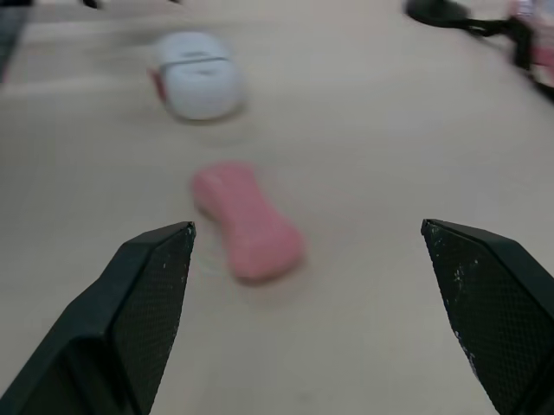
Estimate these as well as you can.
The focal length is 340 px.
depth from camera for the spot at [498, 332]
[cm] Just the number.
7

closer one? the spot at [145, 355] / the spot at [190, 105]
spot at [145, 355]

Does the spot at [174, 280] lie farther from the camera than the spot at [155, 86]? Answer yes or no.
No.

